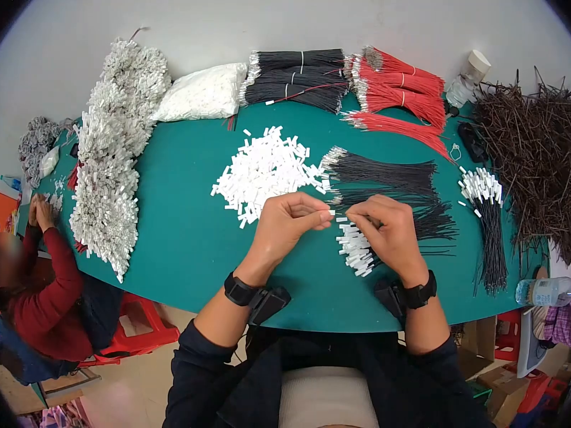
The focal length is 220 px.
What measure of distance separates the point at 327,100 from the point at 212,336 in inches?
19.24

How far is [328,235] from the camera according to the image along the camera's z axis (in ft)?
1.203

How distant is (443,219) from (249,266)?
0.371m

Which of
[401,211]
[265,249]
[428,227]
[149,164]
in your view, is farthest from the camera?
[149,164]

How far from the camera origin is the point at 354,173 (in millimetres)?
382

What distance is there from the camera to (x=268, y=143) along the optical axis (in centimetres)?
42.0

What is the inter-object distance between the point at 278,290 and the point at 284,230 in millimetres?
86

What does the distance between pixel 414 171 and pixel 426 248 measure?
0.152m

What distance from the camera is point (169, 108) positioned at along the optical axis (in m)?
0.437

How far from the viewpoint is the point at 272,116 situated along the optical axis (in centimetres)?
44.1

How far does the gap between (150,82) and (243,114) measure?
0.276 metres

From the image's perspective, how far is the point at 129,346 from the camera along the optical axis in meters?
0.683

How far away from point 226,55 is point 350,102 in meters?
0.347

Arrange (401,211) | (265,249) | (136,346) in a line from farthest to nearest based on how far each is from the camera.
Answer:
(136,346), (265,249), (401,211)

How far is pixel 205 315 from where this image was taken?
0.292 m

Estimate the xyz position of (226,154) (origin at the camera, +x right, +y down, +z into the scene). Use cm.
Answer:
(-11.9, -11.9, 42.1)

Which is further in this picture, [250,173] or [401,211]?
[250,173]

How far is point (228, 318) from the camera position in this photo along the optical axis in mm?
289

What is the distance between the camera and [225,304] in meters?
0.291

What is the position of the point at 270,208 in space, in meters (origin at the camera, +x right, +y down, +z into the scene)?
(-0.021, -0.007, 0.299)

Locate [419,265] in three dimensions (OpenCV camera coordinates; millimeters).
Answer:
(183, 70, 254)

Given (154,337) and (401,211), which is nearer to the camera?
(401,211)

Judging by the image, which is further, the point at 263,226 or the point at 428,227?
the point at 428,227
